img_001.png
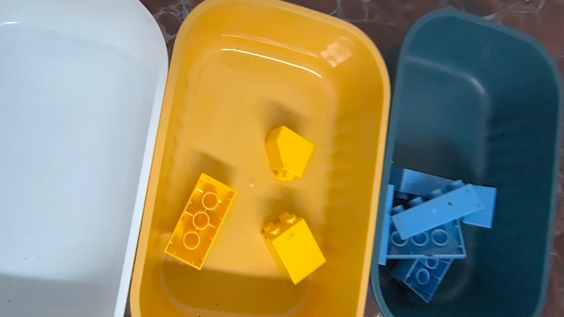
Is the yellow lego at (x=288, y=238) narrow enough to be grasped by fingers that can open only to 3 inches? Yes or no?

Yes.

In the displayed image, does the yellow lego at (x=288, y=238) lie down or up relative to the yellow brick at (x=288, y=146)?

Down.

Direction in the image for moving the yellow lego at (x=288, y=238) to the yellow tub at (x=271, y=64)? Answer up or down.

Up.

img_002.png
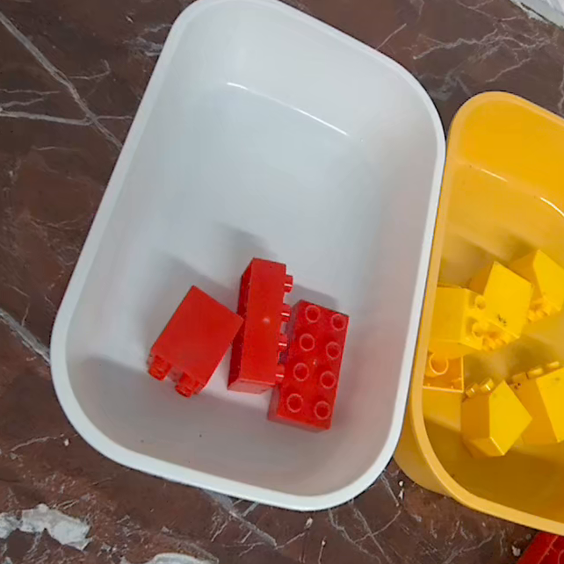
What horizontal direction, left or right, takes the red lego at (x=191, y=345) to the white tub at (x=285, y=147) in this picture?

Right.

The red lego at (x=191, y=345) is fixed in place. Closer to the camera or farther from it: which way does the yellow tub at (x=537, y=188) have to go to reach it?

Closer.

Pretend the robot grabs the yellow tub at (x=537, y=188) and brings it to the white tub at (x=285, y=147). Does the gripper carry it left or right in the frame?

Left.

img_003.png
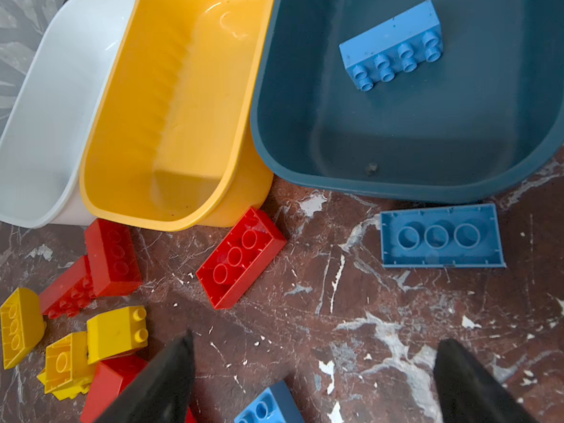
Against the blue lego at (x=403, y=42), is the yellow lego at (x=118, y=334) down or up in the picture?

Down.

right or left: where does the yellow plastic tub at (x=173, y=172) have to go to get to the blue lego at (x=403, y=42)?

Right.

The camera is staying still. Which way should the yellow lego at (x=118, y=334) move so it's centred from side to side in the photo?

Right.

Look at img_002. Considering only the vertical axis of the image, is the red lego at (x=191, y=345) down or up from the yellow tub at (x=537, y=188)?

Down.

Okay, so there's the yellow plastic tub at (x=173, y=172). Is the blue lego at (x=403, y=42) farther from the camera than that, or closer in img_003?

Closer.

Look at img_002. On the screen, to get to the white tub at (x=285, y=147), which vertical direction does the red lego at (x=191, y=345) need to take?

Up.

